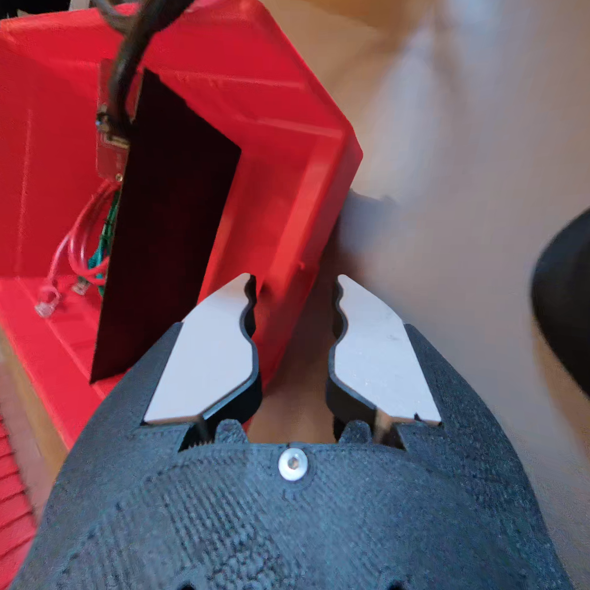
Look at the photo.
Q1. What depth would a depth sensor at the camera report for the spot at [379, 199]?
A1. about 15 centimeters

Q2. What's the camera depth reading for the spot at [448, 265]?
A2. about 13 centimeters

Q3. How far is the spot at [497, 252] from me, looking through this camera?
A3. about 12 centimeters

Q4. depth from camera for the spot at [190, 391]
A4. about 7 centimeters

Q5. Based on this photo, what's the distance between the spot at [379, 199] and the spot at [341, 261]?
A5. about 4 centimeters

